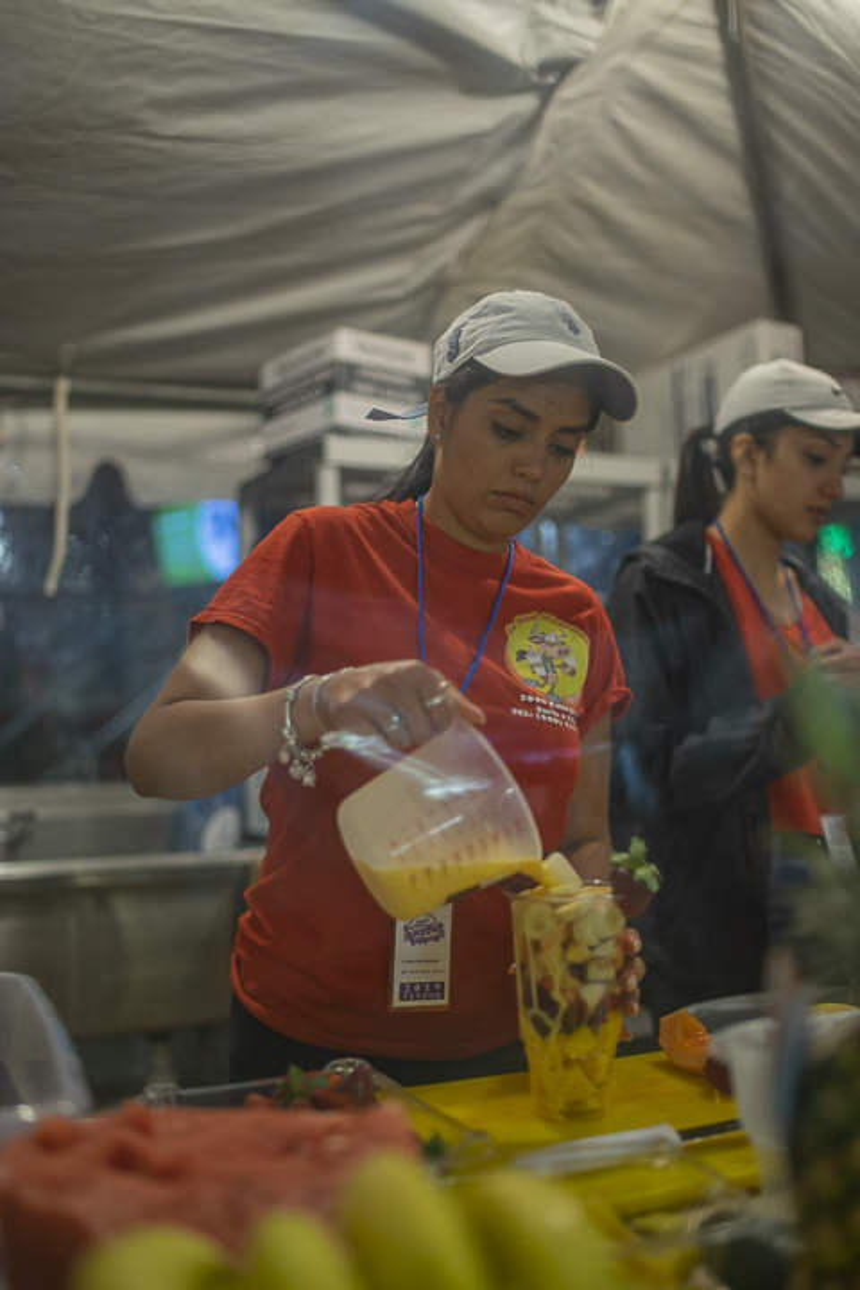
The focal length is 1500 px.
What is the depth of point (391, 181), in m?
2.19
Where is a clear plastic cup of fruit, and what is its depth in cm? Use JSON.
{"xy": [568, 993], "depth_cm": 137.7}
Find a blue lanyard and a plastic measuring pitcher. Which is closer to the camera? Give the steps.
Blue lanyard: at (421, 602), depth ≈ 153.4 cm
Plastic measuring pitcher: at (439, 825), depth ≈ 134.1 cm
Compare the depths: 134.1 < 153.4
Closer to the camera: plastic measuring pitcher
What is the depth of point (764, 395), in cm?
207.8
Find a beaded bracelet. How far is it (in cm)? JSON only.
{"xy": [291, 733], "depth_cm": 139.1}
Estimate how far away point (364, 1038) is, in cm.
156.8
